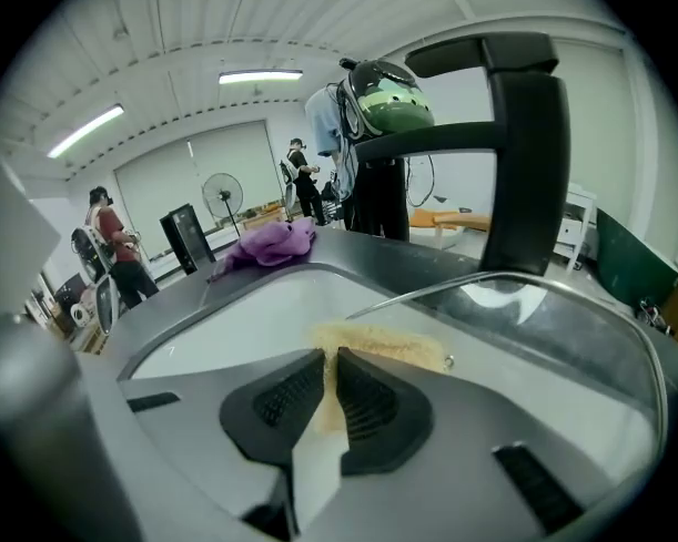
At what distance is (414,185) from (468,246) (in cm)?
110.2

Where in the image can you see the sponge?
[386, 344]

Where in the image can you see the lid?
[557,318]

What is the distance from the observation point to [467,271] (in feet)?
0.459

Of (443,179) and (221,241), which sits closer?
(443,179)

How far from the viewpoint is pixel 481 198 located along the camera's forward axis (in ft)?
5.540

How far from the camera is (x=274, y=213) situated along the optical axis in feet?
11.260

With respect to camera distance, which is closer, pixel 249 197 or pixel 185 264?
pixel 185 264

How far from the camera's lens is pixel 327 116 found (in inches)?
23.86

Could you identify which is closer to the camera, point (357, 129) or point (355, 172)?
point (357, 129)

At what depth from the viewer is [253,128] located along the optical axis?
281.7 centimetres

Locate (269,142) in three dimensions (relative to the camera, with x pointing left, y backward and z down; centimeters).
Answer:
(164.3, -315.5, -303.8)

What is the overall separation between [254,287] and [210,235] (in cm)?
401.4

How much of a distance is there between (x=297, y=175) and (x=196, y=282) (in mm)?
2909

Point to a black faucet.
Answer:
(525, 152)

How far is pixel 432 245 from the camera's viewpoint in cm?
164.9

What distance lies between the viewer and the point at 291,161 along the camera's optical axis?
251.7 centimetres

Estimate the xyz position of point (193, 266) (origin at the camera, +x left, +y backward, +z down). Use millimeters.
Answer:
(1964, -1825, -48)

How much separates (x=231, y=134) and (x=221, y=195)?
171.7 centimetres

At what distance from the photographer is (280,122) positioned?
2.963 meters
